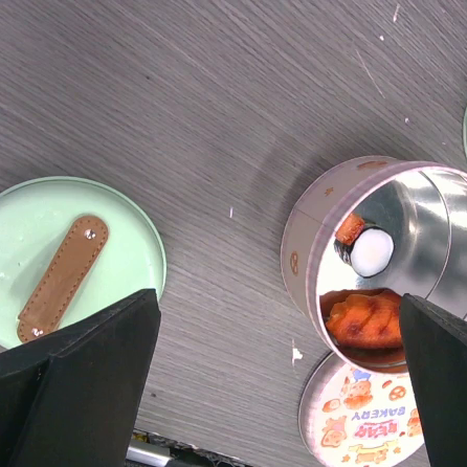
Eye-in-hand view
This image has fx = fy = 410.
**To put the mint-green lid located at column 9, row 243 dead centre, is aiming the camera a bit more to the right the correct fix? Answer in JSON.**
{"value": "no"}

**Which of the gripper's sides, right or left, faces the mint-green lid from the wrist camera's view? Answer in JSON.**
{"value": "left"}

